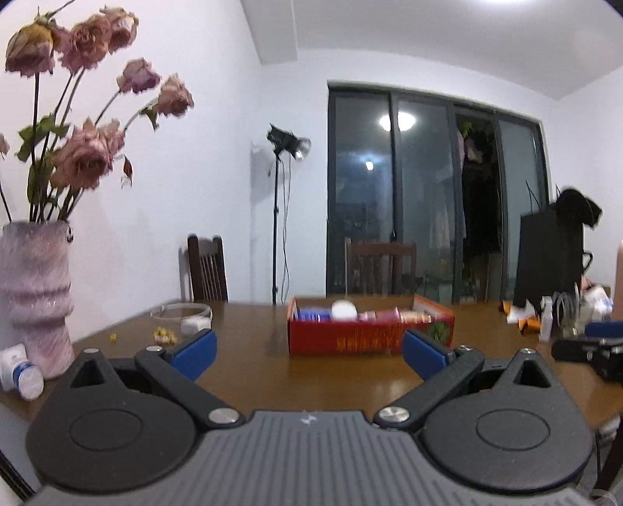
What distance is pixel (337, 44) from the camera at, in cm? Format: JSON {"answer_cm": 205.2}
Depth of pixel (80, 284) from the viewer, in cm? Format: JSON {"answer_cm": 48.8}
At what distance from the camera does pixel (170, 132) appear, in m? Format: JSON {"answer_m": 0.859}
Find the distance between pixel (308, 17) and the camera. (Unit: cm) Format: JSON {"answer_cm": 168.7}
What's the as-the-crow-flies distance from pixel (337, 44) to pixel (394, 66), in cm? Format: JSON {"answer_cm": 55.3}
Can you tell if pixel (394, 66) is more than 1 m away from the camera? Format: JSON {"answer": true}
